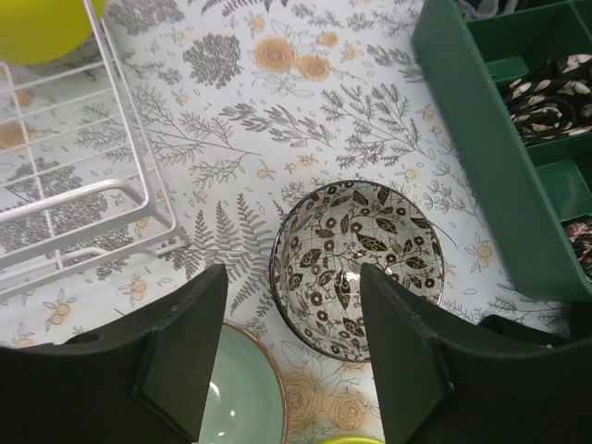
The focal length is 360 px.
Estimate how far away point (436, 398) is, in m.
0.067
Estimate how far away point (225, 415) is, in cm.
25.1
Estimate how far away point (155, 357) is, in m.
0.074
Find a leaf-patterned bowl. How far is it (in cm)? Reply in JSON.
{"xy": [350, 224], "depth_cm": 27.8}
